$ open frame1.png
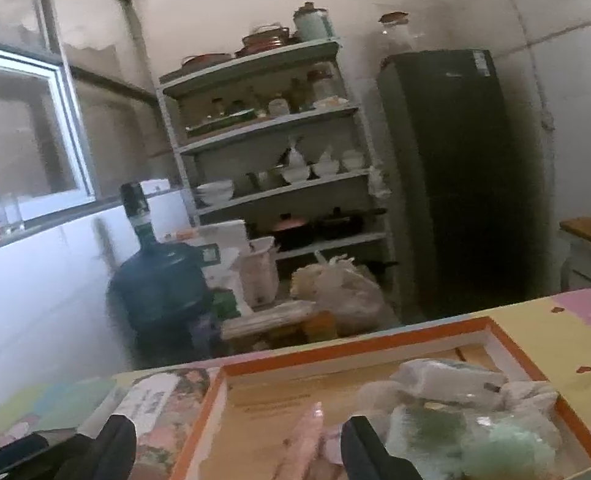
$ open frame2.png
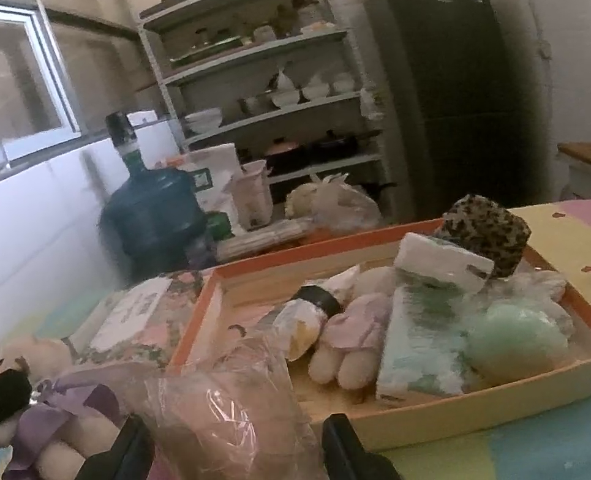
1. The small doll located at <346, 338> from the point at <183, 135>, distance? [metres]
~1.852 meters
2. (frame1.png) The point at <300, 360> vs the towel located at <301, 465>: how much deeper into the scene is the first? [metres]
The point at <300, 360> sits 0.169 meters further back.
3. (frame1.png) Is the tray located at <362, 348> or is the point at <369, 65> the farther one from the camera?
The point at <369, 65> is the farther one.
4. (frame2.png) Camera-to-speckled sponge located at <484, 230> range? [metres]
It's 0.248 meters away.
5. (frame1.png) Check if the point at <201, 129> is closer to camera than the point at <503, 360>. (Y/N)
N.
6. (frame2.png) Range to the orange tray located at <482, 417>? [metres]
Approximately 0.168 meters.
